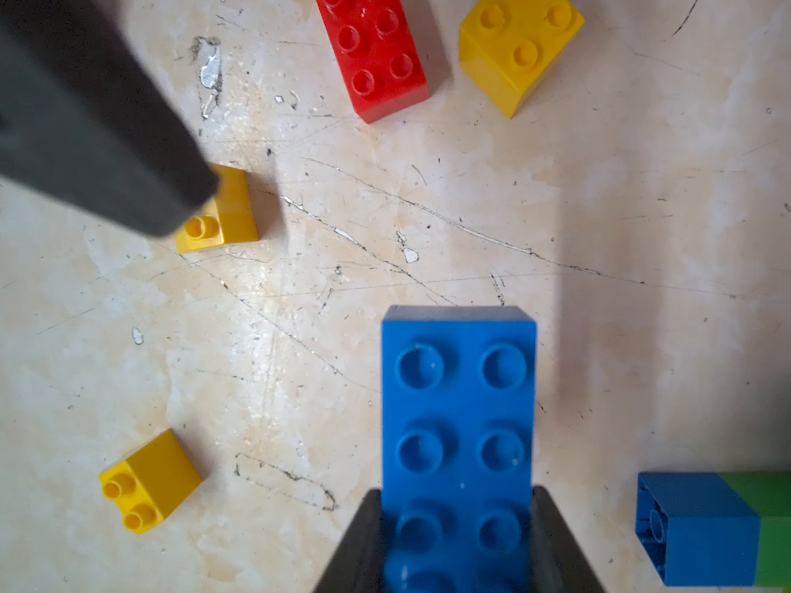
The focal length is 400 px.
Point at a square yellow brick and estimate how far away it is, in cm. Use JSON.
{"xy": [520, 26], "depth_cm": 14.1}
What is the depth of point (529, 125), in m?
0.182
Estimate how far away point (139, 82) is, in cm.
3.7
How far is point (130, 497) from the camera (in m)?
0.182
